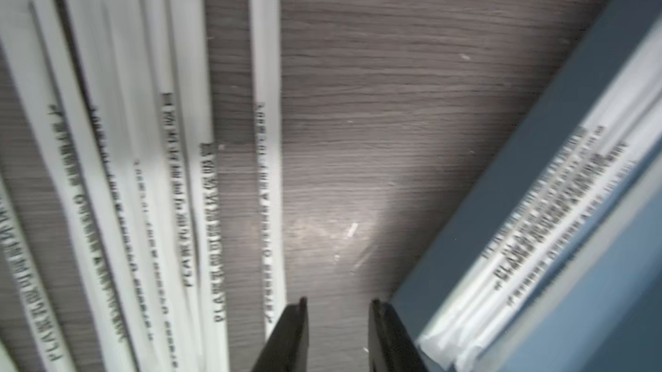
Should the TCP slide left or right to align with the box at 651,314?
a: right b: left
a
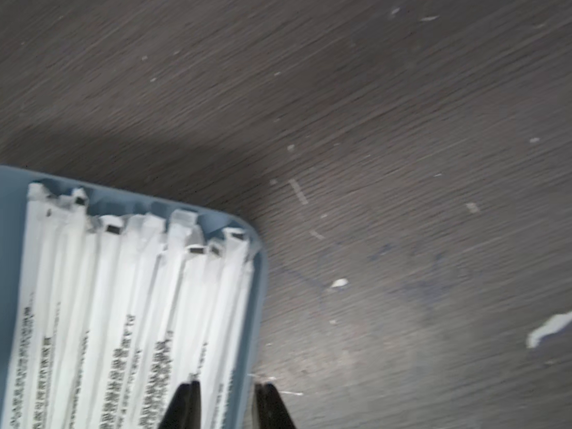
Should the TCP slide left or right to align with the straws at 119,319?
a: right b: left
b
